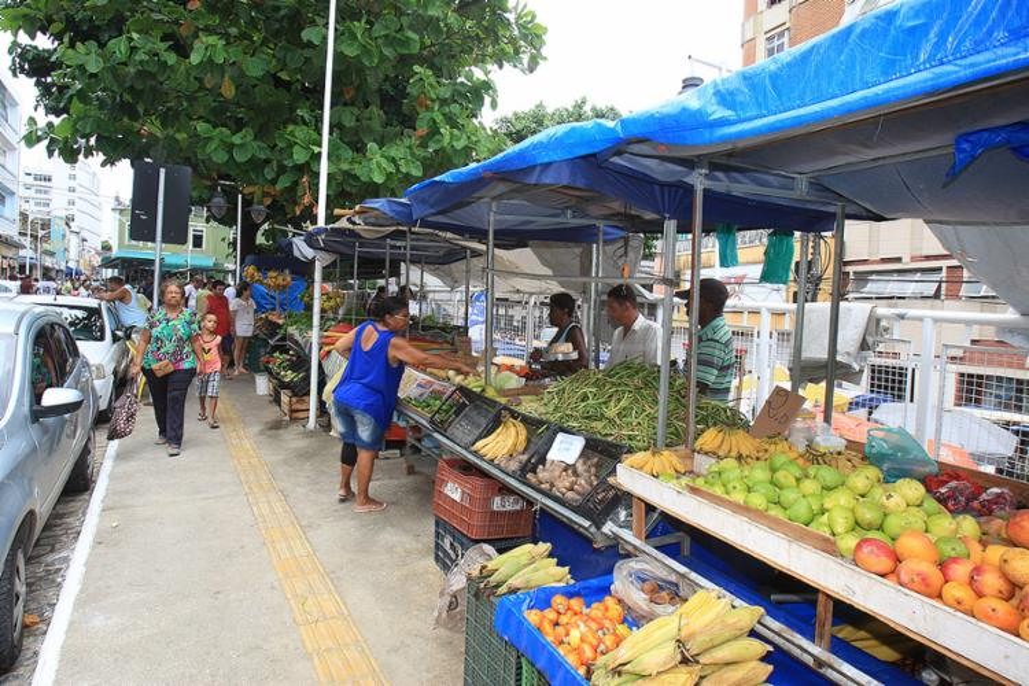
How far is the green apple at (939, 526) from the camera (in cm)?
236.9
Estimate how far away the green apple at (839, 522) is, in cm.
243.4
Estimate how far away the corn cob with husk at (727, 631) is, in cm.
232.8
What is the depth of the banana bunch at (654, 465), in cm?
329.3
